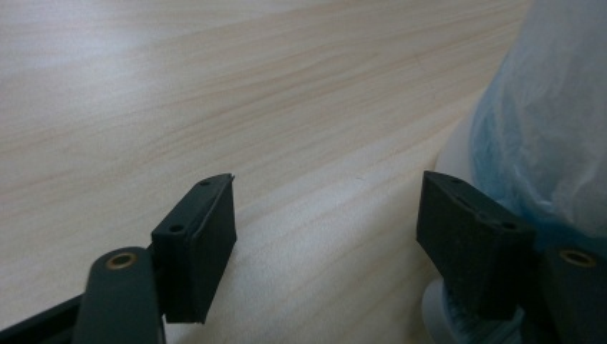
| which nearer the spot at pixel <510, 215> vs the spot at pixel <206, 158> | The spot at pixel <510, 215>. |
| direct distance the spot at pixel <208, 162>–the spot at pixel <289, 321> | 70 mm. |
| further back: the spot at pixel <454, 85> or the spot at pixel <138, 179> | The spot at pixel <454, 85>. |
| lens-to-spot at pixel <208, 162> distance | 130 mm. |
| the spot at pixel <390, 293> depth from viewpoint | 117 mm. |
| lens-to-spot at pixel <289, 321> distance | 106 mm. |
